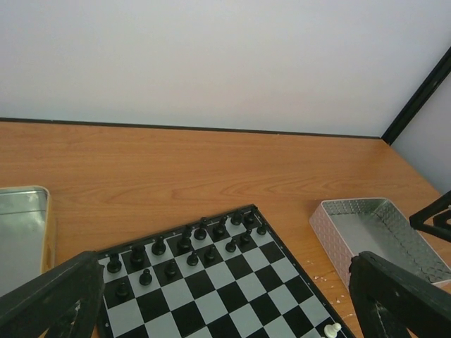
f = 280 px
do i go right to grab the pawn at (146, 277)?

no

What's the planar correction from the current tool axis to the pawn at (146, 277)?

left 3.8 inches, then down 7.4 inches

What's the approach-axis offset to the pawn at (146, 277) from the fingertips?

7.0 inches

